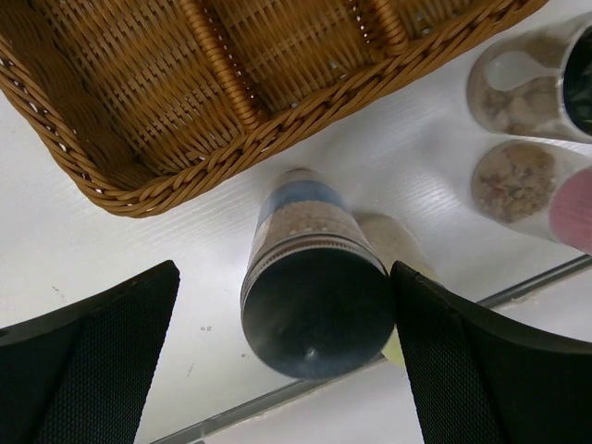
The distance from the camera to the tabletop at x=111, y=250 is 276 mm.
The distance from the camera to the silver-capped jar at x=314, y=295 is 126 mm.
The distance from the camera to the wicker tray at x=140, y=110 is 240 mm.
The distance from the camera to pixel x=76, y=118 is 207 mm.
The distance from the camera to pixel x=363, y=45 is 228 mm.
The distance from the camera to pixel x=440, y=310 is 94 mm.
